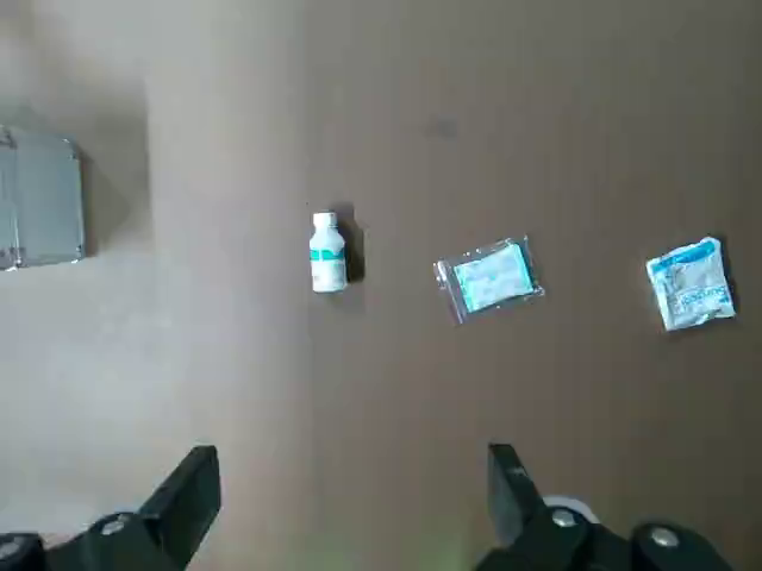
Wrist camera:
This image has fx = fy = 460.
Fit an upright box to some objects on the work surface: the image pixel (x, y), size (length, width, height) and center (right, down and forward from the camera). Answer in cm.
- white plastic bottle: [326, 245]; [9.7, 4.2, 4.5]; [-6.6, -4.5, 59.7] cm

